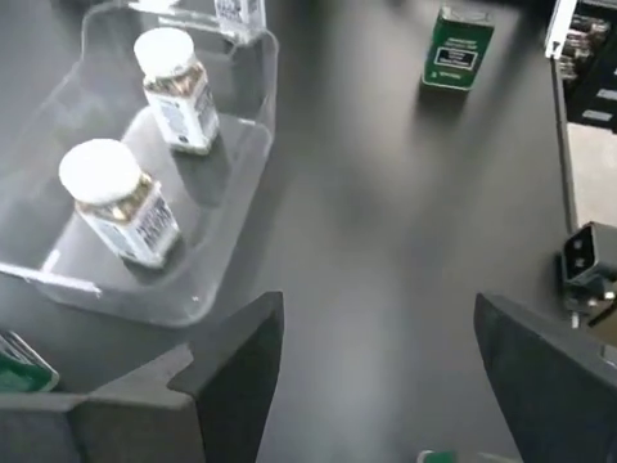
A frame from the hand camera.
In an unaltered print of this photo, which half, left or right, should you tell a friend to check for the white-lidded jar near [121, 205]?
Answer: Left.
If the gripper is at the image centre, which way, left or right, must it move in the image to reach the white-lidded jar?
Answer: Left.
